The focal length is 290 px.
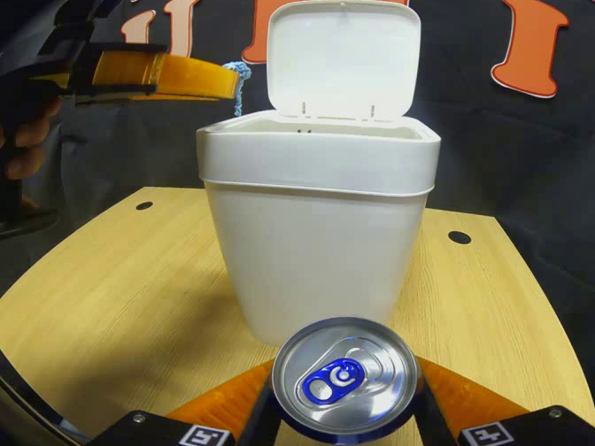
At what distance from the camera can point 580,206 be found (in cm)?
42.9

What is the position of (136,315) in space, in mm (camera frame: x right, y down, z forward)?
(-263, 157, 377)

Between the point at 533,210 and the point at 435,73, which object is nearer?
the point at 435,73

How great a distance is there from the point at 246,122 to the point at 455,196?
21.99 inches

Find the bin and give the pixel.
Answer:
[318,218]

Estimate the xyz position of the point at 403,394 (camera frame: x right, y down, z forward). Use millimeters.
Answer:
(42, 82, 92)

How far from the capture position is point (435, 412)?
2.93 inches

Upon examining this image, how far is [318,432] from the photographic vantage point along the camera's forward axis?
8.5cm

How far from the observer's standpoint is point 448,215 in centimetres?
63.7

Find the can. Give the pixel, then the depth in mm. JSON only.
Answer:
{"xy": [344, 377], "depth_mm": 101}

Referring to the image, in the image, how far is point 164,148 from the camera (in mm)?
784

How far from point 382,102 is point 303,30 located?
0.161 metres

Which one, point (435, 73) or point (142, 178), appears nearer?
point (435, 73)

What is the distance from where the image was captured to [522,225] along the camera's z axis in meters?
0.597

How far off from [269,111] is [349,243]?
0.258m

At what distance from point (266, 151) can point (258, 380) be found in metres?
0.163

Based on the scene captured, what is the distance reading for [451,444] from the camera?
53mm

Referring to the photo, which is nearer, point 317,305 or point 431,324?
point 317,305

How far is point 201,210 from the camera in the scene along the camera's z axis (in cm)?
72.3
